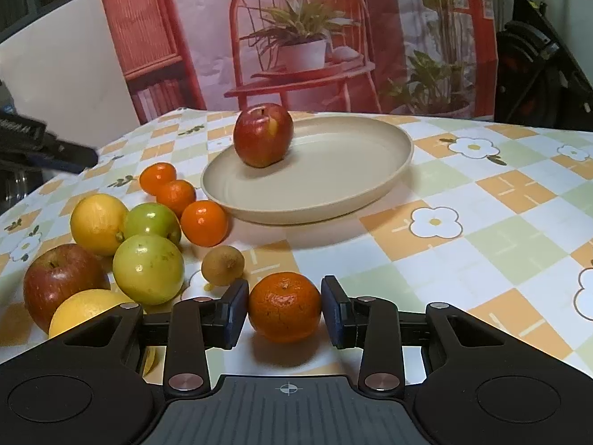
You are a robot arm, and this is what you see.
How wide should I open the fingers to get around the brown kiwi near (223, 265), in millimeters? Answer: 28 millimeters
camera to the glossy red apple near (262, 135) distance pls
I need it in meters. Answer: 0.318 meters
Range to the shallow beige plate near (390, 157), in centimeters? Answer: 30.0 centimeters
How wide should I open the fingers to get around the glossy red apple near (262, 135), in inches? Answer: 2.4 inches
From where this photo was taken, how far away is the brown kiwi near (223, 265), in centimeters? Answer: 20.2 centimeters
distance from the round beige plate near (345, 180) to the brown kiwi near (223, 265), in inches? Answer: 5.5 inches
